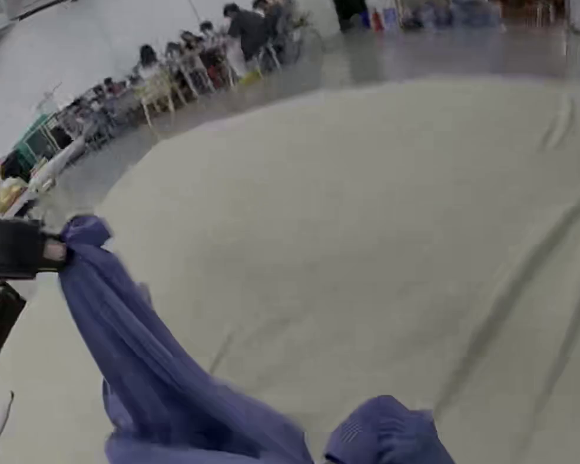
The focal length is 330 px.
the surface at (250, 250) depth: 24 inches
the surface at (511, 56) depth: 122 inches
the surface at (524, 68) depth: 106 inches
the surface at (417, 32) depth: 198 inches
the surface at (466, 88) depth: 37 inches
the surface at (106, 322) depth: 12 inches
